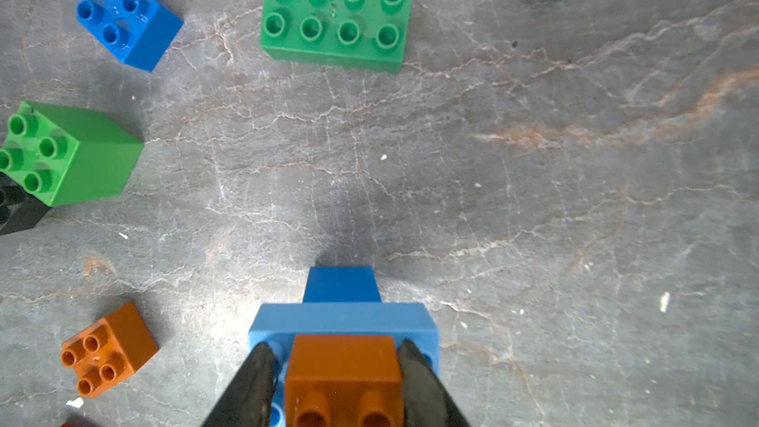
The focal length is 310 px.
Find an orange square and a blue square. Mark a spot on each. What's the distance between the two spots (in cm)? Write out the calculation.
Orange square: pixel (109, 350), depth ≈ 16.0 cm
Blue square: pixel (127, 15), depth ≈ 14.4 cm
Gap in the image plane ≈ 15.5 cm
Depth gap = 16.0 - 14.4 = 1.6 cm
Distance = sqrt(gap in the image plane^2 + depth gap^2) = sqrt(15.5^2 + 1.6^2) = 15.6 cm
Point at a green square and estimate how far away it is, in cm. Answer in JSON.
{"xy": [70, 153], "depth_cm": 13.1}
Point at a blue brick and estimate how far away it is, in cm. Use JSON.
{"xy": [341, 285], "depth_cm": 14.4}
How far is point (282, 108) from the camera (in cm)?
15.8
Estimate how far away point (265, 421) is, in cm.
8.0
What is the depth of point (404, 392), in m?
0.075
